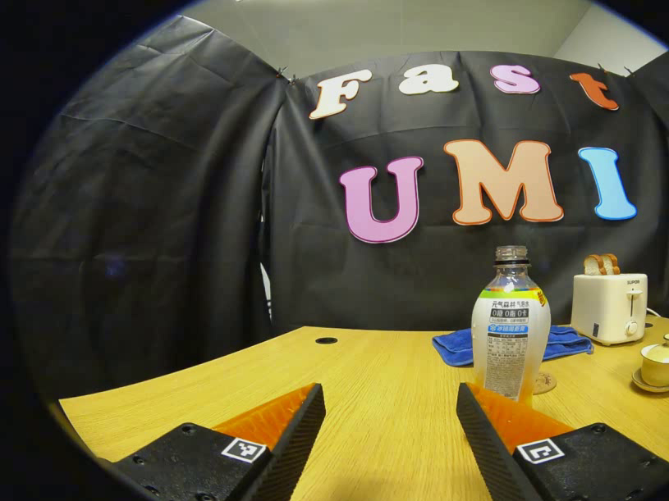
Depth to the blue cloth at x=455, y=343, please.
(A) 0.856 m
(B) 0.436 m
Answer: B
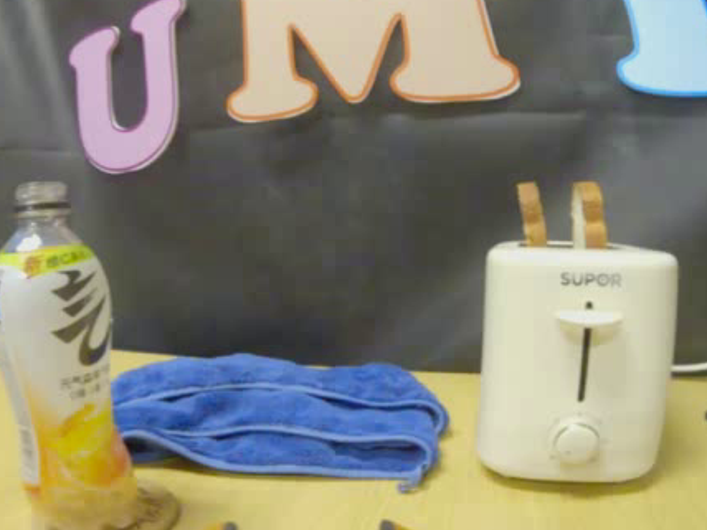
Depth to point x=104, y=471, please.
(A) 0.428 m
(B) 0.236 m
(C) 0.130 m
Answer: B
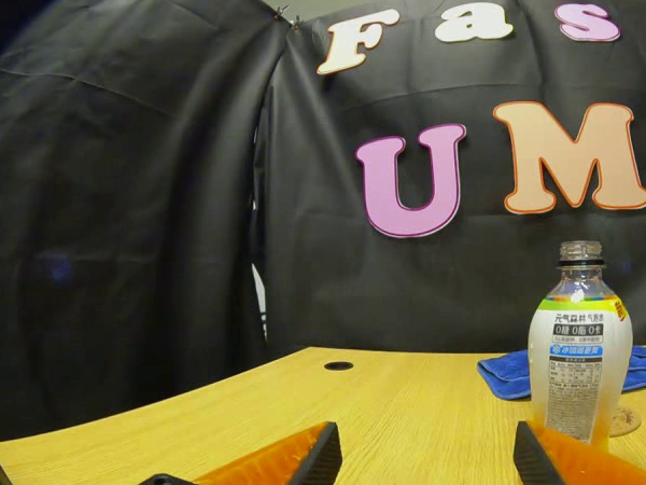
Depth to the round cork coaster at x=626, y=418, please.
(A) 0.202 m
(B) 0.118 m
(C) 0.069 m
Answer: A
